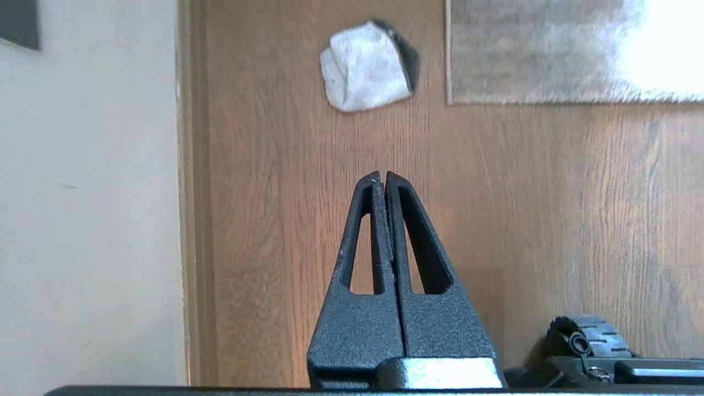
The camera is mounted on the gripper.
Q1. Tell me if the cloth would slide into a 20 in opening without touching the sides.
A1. yep

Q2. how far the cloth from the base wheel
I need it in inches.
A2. roughly 19.8 in

